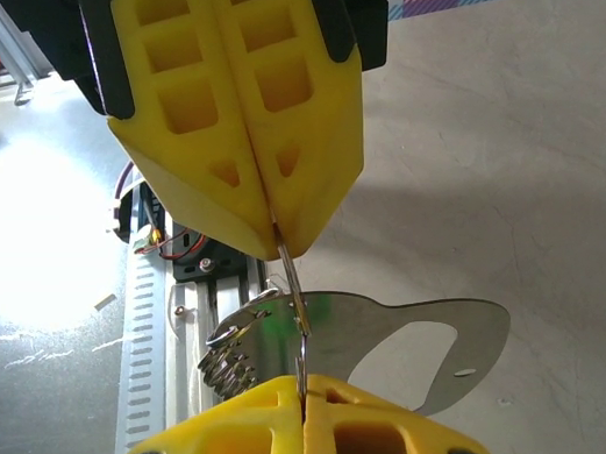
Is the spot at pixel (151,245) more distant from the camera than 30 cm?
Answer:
yep
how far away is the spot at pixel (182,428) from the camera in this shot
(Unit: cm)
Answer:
around 7.0 cm
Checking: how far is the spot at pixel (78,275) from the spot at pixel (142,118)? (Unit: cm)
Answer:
around 41.9 cm
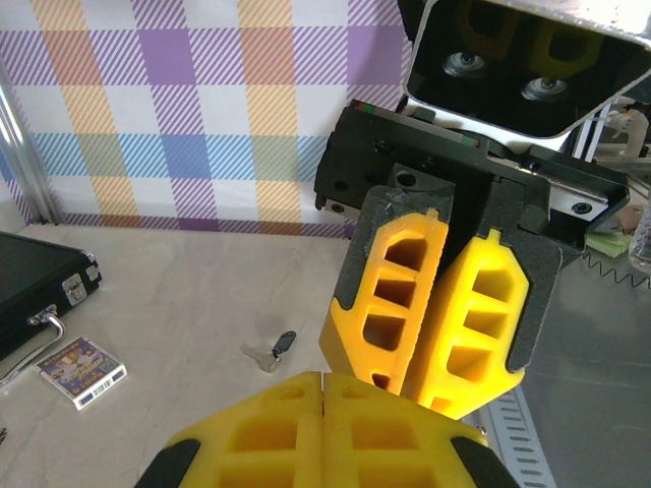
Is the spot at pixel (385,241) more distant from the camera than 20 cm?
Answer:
nope
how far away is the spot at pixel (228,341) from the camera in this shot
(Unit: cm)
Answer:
around 50.9 cm
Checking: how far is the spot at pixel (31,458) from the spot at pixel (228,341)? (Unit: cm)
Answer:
around 22.2 cm
